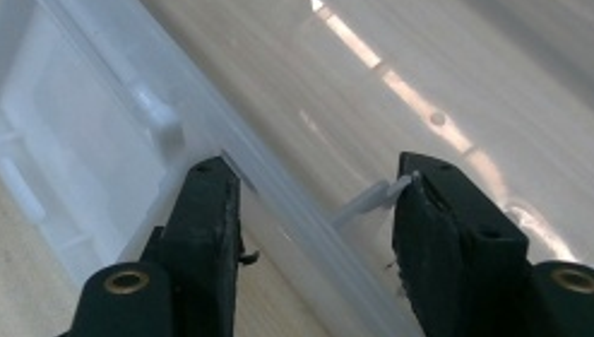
In this picture, how far from the camera is the spot at pixel (443, 10)? Answer in centimetres.
Answer:
21.3 centimetres
The spot at pixel (561, 270) closer than 13 centimetres to the lens? (Y/N)
Answer:
Y
closer to camera: the spot at pixel (251, 309) or the spot at pixel (318, 85)?
Answer:
The spot at pixel (251, 309)
